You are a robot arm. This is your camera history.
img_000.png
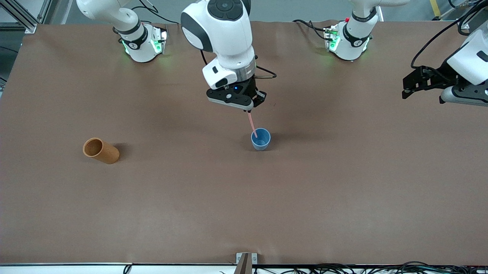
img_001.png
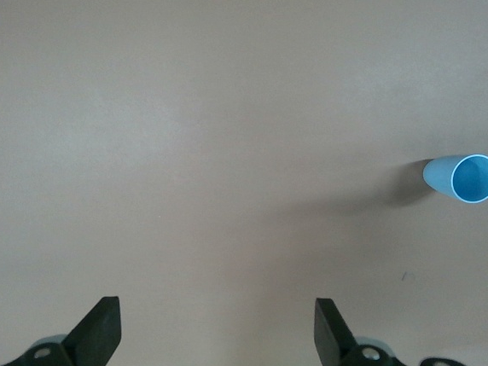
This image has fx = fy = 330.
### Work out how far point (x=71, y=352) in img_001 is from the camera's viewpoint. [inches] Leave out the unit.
4.4

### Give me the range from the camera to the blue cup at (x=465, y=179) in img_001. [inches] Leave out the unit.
23.4

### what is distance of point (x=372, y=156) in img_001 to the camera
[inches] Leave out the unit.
24.7

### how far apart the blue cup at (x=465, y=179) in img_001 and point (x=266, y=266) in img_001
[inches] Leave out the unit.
15.6

